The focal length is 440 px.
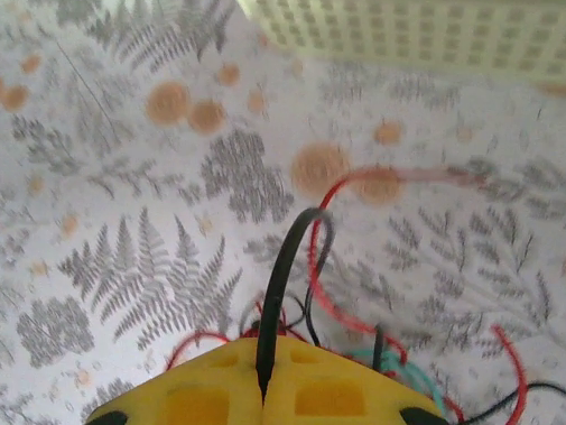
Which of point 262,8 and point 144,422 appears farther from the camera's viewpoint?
point 262,8

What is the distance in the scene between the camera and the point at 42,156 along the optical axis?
1.254 ft

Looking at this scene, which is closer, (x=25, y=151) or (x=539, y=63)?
(x=539, y=63)

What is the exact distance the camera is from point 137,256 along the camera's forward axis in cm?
33.1

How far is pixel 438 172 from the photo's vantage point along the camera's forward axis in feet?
0.954

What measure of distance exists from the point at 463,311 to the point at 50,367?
0.968ft

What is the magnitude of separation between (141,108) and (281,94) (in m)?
0.125

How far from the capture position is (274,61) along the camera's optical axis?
344 mm

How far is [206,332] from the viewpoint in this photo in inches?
11.90

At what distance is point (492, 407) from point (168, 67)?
0.339m

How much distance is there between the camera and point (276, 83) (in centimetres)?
33.9

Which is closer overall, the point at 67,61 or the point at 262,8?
the point at 262,8

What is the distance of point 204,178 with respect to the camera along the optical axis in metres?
0.333

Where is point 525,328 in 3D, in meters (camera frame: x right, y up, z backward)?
(0.136, -0.065, -0.257)

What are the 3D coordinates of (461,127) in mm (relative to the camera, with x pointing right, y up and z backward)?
(118, 57, -294)

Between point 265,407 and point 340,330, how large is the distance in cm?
22.3

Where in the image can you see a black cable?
(281, 261)

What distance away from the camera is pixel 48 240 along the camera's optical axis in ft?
1.169
